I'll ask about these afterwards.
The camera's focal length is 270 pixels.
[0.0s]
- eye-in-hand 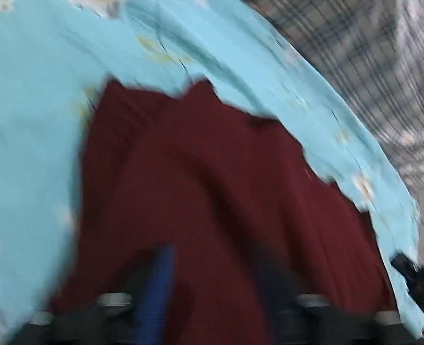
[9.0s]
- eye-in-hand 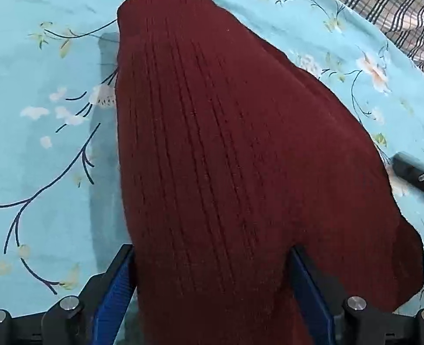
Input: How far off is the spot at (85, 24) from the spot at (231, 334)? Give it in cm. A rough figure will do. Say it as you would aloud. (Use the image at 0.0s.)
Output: twenty-seven centimetres
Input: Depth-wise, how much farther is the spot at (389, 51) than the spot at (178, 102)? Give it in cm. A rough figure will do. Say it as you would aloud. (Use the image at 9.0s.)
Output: thirty-nine centimetres
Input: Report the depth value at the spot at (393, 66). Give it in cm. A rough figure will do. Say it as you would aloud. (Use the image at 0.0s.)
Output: forty-six centimetres
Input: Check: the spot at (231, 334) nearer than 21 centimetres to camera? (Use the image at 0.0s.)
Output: yes
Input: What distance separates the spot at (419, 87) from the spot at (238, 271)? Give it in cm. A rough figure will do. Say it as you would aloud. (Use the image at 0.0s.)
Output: sixty-seven centimetres
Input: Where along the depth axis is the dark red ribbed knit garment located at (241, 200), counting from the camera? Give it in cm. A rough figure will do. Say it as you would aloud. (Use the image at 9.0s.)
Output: eleven centimetres
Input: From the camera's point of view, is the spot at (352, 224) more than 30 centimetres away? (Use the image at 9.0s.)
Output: no
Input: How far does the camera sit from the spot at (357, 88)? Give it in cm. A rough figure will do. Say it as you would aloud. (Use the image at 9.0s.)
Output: thirty-eight centimetres
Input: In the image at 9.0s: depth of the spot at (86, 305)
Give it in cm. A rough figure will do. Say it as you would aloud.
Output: seven centimetres
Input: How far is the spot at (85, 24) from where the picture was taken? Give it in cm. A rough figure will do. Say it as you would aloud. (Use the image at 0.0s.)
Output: nineteen centimetres
